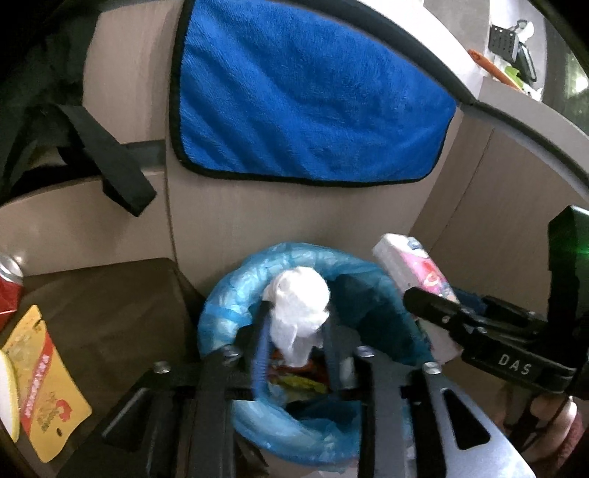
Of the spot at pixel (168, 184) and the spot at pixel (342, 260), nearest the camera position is the spot at pixel (168, 184).
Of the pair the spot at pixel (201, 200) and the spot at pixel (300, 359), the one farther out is the spot at pixel (201, 200).
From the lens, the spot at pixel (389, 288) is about 25 centimeters away.
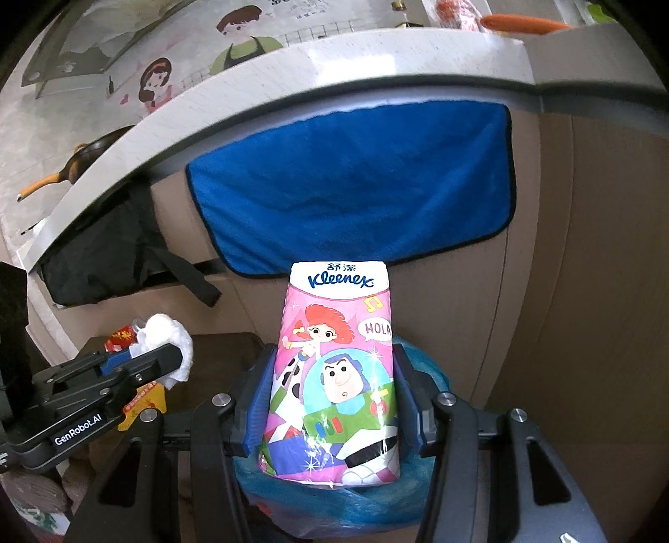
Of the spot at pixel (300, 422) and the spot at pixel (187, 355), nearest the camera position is the spot at pixel (300, 422).
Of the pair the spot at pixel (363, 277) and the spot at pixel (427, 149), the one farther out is the spot at pixel (427, 149).
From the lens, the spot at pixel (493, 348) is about 36 centimeters away.
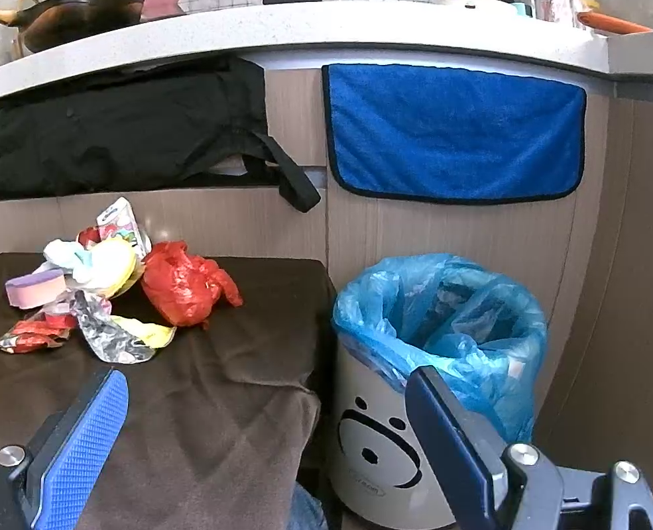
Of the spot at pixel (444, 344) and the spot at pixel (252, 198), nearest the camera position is the spot at pixel (444, 344).
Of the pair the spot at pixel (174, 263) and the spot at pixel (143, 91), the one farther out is the spot at pixel (143, 91).
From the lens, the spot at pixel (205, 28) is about 43 centimeters away.
